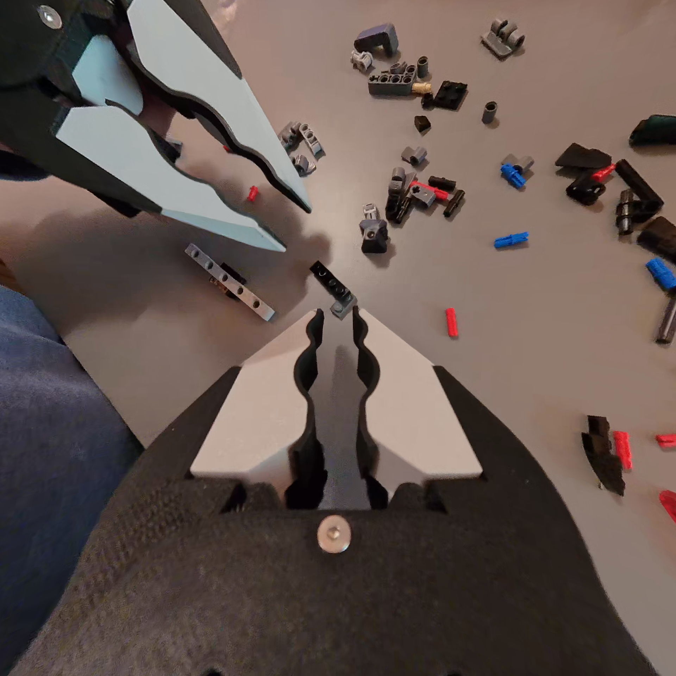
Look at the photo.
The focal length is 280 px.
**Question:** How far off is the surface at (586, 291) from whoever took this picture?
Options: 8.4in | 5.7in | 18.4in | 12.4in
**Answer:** 5.7in

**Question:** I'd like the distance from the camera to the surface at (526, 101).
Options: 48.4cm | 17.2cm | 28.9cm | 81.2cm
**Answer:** 17.2cm

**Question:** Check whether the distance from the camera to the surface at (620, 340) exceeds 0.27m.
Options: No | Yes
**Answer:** No

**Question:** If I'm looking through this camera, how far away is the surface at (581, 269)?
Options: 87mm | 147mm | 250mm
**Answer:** 147mm

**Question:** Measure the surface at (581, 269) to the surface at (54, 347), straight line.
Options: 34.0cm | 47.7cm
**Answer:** 34.0cm

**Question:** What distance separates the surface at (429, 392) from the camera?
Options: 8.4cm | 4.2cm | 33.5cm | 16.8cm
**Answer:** 8.4cm

